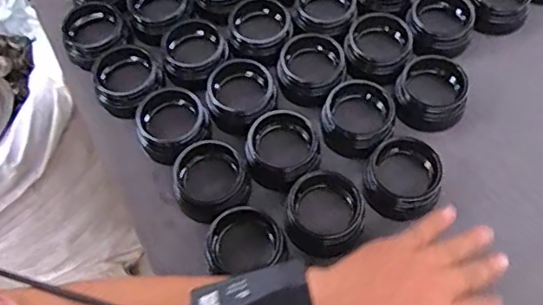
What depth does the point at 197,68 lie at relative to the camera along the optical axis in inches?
21.97

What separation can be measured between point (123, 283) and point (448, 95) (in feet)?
1.084

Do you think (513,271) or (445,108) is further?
(445,108)

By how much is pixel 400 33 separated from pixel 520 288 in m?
0.253

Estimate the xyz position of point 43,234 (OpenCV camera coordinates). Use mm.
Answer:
(-434, 156, 1071)

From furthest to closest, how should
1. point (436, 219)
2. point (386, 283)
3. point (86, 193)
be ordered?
point (86, 193) > point (436, 219) > point (386, 283)

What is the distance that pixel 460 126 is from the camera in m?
0.519

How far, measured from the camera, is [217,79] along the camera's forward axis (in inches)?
20.92

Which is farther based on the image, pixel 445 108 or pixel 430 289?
pixel 445 108

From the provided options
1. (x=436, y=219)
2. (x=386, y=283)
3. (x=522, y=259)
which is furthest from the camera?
(x=522, y=259)

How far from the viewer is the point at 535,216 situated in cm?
47.2

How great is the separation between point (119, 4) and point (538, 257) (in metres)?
0.465

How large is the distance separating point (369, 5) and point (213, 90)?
196 mm

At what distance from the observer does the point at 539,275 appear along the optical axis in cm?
44.8

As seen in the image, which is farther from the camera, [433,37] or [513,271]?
[433,37]

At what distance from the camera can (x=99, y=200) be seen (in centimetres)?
112.4

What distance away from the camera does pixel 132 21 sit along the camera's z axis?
1.932 feet

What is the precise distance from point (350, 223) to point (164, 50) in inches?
10.10

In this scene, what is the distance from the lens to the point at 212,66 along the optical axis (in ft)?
1.808

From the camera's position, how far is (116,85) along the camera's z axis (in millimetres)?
561

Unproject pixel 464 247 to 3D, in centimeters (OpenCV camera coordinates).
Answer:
(14.1, 6.9, 41.1)

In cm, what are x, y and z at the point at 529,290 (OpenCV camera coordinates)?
(20.4, 10.9, 44.4)

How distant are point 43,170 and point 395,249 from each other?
768 millimetres
